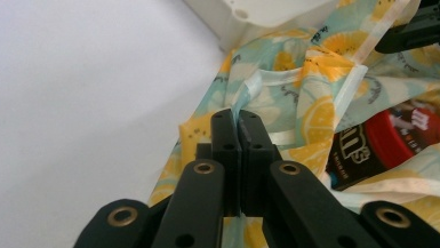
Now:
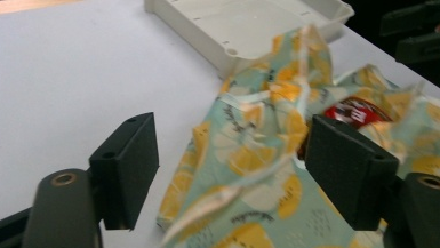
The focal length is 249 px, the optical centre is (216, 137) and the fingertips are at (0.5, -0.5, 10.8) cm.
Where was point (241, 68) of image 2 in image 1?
[250, 37]
